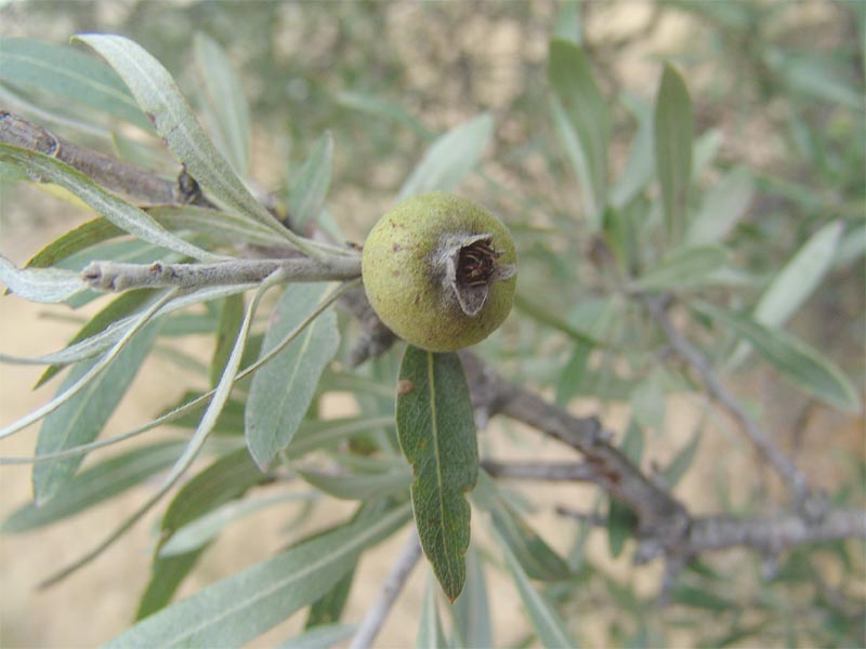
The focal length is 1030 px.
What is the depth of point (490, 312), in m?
0.162
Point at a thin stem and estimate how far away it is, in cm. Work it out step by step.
Position in the image: (213, 273)
Edge pixels: (83, 277), (358, 266)
Size in pixels = sqrt((358 - 83)**2 + (277 - 266)**2) = 275 px
Physical size ~ 4.2 cm
Depth = focal length * physical size / size in pixels = 1030 * 4.2 / 275 = 15.7 cm
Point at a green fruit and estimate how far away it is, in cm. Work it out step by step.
Position in the image: (440, 272)
Edge pixels: (395, 207), (486, 336)
Size in pixels = sqrt((486 - 395)**2 + (336 - 207)**2) = 158 px
Physical size ~ 2.4 cm
Depth = focal length * physical size / size in pixels = 1030 * 2.4 / 158 = 15.6 cm
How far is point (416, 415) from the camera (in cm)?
17.4
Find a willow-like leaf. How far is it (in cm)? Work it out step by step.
Position in the image: (192, 442)
Edge pixels: (53, 583), (280, 278)
Size in pixels = sqrt((280 - 53)**2 + (583 - 278)**2) = 380 px
Physical size ~ 5.5 cm
Depth = focal length * physical size / size in pixels = 1030 * 5.5 / 380 = 14.9 cm
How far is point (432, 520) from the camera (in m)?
0.167
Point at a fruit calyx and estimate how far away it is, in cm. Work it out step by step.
Position in the image: (471, 269)
Edge pixels: (463, 235), (480, 312)
Size in pixels = sqrt((480 - 463)**2 + (312 - 235)**2) = 79 px
Physical size ~ 1.2 cm
Depth = focal length * physical size / size in pixels = 1030 * 1.2 / 79 = 15.6 cm
